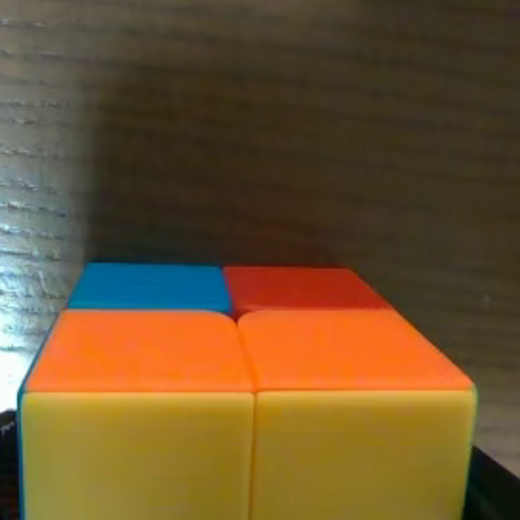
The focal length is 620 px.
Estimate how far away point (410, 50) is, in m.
0.107
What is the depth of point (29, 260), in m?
0.109
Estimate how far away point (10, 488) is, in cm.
8.5
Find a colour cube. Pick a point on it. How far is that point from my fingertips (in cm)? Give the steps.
Where the fingertips would meet: pixel (213, 464), depth ≈ 9.5 cm
Colour cube: pixel (248, 410), depth ≈ 6.4 cm
Ahead = object depth − fingertip depth = 6.4 − 9.5 = -3.1 cm
Right of the fingertips ≈ 0.4 cm
Down from the fingertips ≈ -1.7 cm
Distance = √(ahead² + right² + down²) = √((-3.1)² + 0.4² + (-1.7)²) = 3.6 cm
